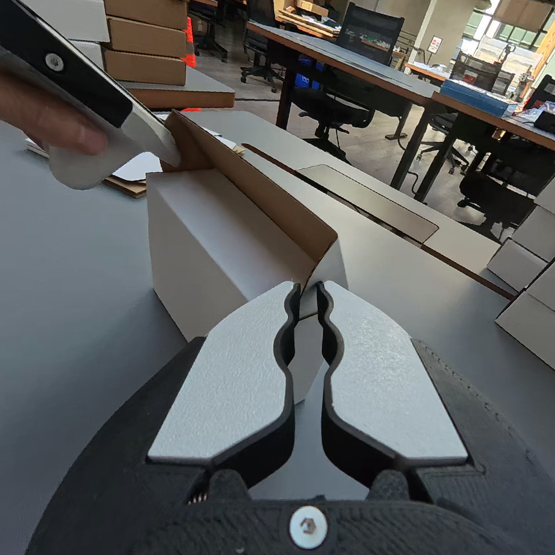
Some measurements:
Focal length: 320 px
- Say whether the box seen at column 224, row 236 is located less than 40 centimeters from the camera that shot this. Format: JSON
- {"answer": true}
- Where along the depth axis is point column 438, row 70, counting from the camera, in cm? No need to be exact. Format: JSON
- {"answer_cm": 359}
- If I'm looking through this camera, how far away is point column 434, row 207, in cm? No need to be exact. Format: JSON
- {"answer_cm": 265}
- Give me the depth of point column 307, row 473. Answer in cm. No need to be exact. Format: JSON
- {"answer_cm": 19}
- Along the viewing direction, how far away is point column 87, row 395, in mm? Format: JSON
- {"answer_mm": 210}
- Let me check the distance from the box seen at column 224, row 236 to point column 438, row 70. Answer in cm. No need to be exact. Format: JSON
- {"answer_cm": 447}
